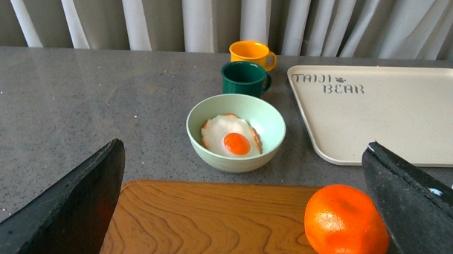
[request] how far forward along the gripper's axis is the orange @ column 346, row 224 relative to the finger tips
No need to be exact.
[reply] Approximately 3 inches
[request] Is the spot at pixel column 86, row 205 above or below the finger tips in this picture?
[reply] Below
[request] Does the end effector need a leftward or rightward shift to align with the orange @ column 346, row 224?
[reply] Right
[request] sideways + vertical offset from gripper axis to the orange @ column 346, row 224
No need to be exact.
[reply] Right: 4 inches, then down: 6 inches
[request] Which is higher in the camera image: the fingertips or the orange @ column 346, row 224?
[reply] The fingertips
